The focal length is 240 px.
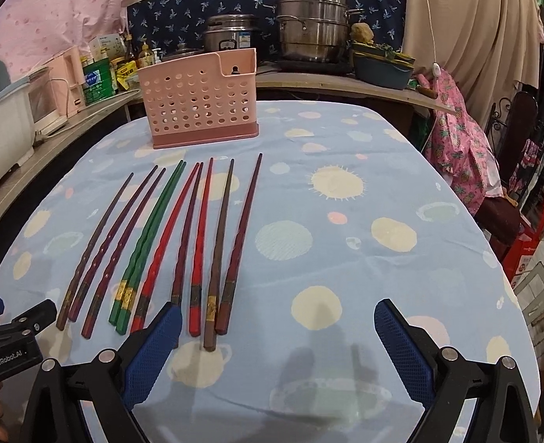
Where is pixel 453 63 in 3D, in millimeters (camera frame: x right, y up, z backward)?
(906, 830, -771)

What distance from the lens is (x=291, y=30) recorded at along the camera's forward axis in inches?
26.70

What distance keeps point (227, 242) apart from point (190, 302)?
2.64 inches

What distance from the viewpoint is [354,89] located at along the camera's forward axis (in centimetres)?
62.2

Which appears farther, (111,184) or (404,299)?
(111,184)

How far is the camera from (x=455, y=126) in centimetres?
69.6

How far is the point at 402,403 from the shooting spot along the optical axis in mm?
104

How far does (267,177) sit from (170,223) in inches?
4.86

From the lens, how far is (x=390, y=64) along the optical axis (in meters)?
0.613

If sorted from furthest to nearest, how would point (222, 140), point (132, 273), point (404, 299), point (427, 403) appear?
1. point (222, 140)
2. point (132, 273)
3. point (404, 299)
4. point (427, 403)

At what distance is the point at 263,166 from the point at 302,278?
171 mm

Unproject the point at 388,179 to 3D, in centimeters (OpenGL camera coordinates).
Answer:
(14.6, 5.5, -27.9)

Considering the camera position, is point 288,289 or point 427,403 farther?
point 288,289

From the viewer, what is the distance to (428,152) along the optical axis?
2.618ft

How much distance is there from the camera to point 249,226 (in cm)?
22.5

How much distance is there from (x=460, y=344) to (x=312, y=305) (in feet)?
0.412

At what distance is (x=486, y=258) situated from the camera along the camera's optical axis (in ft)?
0.592

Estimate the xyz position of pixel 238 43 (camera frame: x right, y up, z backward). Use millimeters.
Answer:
(-137, 715, -774)

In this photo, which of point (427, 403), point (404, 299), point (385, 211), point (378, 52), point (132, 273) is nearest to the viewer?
point (427, 403)

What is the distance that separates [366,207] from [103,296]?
0.269 metres

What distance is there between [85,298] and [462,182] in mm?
1121

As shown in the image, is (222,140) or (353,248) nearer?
(353,248)

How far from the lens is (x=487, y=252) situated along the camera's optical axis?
0.186m
